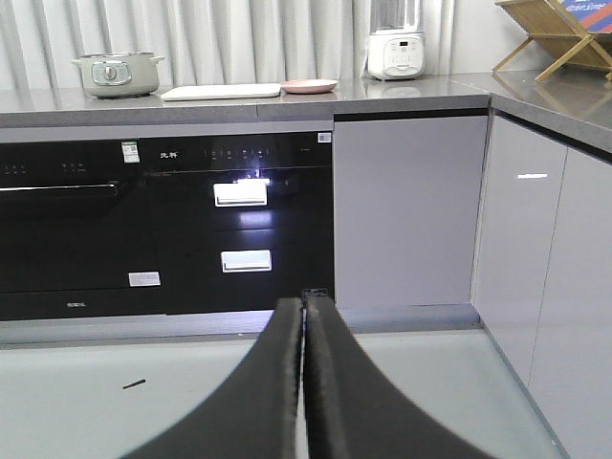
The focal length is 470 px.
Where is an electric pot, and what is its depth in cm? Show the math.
Pixel: (113, 74)
Edge pixels: (117, 52), (119, 96)
Size in pixels = √((119 − 117)² + (96 − 52)²) = 44 px
Real size ≈ 13.7 cm
Distance from the camera = focal length × real size / size in pixels = 470 × 13.7 / 44 = 146.3 cm
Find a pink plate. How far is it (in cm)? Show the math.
Pixel: (296, 86)
Edge pixels: (281, 86), (335, 86)
Size in pixels = 335 − 281 = 54 px
Real size ≈ 18.0 cm
Distance from the camera = focal length × real size / size in pixels = 470 × 18.0 / 54 = 156.7 cm
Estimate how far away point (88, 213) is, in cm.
150.4
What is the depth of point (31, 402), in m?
1.431
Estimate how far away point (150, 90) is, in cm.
162.9
